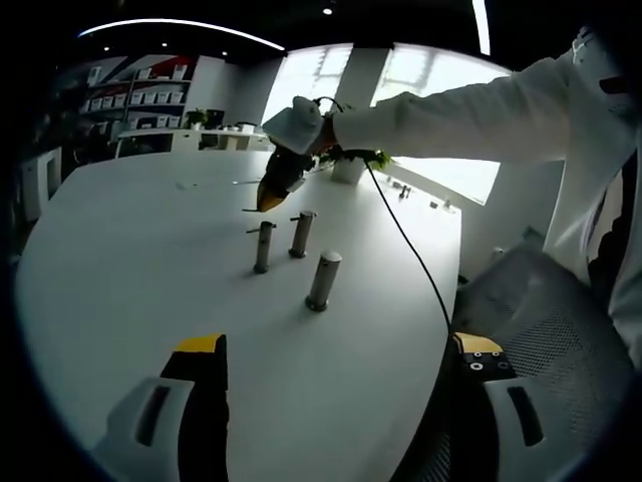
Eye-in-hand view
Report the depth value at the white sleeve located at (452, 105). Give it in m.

I'd say 0.196 meters.

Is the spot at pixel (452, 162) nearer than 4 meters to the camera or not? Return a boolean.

true

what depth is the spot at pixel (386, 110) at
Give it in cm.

Somewhere near 24.7 centimeters.

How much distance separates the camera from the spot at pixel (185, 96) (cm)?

286.2 centimeters.

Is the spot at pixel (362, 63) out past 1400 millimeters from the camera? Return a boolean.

true

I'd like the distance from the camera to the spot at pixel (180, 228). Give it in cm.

Roughly 26.4 centimeters from the viewpoint.

